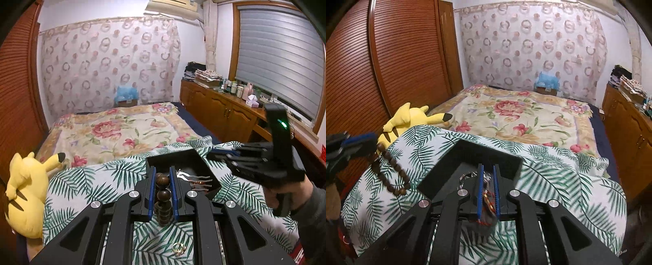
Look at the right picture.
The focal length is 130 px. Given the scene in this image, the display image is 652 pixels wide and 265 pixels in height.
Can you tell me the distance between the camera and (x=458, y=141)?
23.7cm

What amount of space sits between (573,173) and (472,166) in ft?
0.695

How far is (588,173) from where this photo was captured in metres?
0.399

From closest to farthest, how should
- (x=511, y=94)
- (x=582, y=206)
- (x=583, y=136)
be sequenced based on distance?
(x=582, y=206), (x=583, y=136), (x=511, y=94)

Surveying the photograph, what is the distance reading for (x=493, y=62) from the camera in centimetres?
177.6

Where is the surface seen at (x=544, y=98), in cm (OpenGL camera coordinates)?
(55.1, 38.3, -110.1)

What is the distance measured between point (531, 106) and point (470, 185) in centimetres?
104.9

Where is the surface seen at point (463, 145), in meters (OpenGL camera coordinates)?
(-0.048, -0.016, -0.240)

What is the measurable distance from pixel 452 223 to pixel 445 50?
1.419m

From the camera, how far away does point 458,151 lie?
0.243 metres

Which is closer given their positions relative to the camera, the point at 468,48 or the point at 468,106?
the point at 468,106

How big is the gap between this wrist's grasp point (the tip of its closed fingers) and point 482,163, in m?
0.111

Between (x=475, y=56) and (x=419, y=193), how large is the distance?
7.189 ft

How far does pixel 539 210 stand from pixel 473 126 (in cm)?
78.4

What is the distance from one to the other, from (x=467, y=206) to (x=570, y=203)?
0.651 feet

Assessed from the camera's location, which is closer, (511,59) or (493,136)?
(493,136)

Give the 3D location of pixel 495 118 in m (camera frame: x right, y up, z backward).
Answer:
(0.053, 0.142, -0.909)

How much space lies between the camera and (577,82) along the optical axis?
1.361 m

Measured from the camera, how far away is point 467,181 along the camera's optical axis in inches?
3.73

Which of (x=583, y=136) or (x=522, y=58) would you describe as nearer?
(x=583, y=136)

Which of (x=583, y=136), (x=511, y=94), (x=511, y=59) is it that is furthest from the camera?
(x=511, y=59)

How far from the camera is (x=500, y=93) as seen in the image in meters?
1.264

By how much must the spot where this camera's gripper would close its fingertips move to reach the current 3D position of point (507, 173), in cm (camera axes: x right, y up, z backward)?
(3.5, -2.8, -8.9)

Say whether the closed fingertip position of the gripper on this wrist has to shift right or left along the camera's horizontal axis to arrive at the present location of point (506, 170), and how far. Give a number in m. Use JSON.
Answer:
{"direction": "right", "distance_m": 0.031}

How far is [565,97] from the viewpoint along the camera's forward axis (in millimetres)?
1596

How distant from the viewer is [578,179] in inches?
7.64

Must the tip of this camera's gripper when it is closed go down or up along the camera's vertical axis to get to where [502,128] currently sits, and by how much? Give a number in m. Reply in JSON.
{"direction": "up", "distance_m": 0.091}
